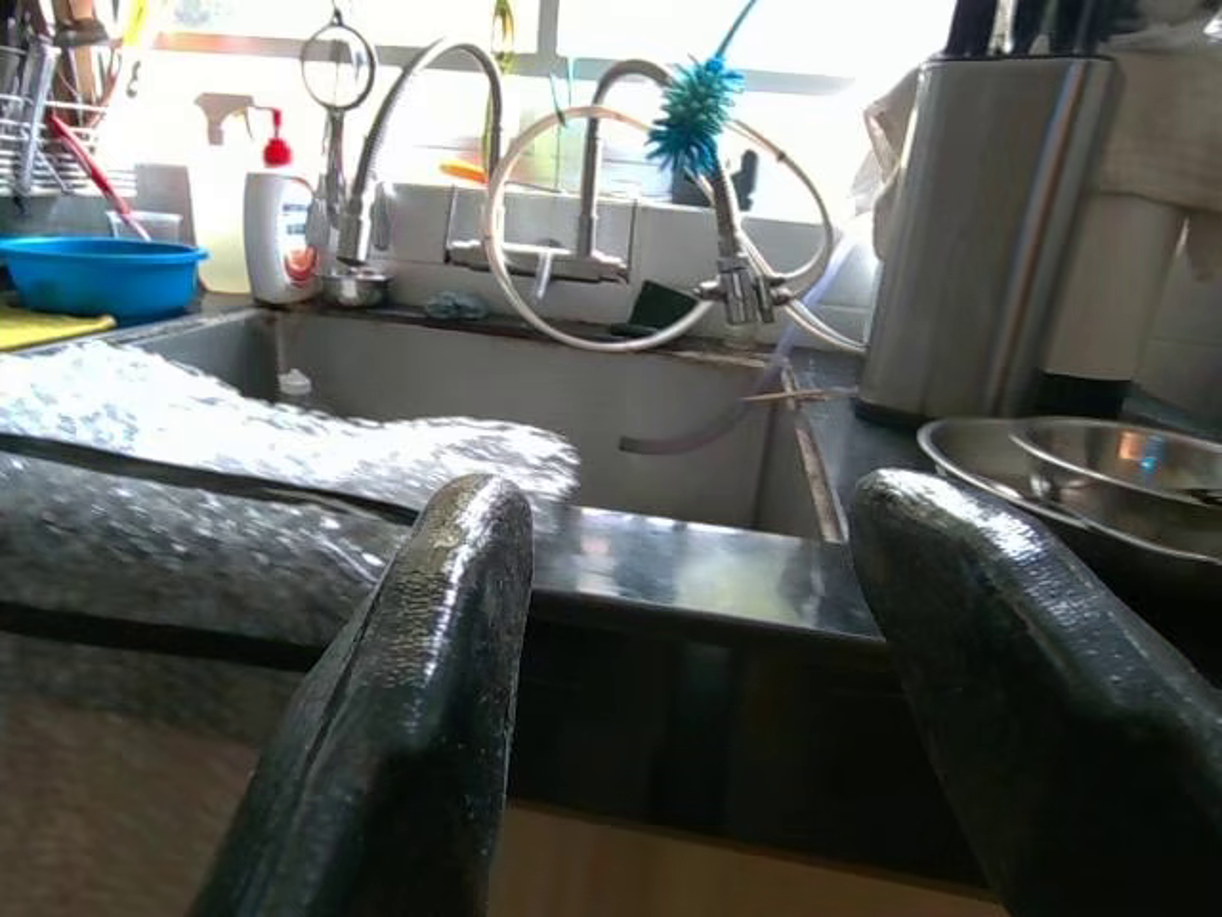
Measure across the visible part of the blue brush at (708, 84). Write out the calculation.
Actual span ≈ 4.8 cm
Edges: (678, 74), (737, 94)
Apparent span = √((737 - 678)² + (94 - 74)²) = 62 px
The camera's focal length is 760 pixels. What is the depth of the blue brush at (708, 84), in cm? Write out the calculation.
Distance from the camera = focal length · actual span / apparent span = 760 · 4.8 / 62 = 58.8 cm
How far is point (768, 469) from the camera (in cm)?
66.5
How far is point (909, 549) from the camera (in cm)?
8.3
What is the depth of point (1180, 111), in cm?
55.0
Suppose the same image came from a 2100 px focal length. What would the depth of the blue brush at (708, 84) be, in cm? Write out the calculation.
Distance from the camera = focal length · actual span / apparent span = 2100 · 4.8 / 62 = 162.6 cm
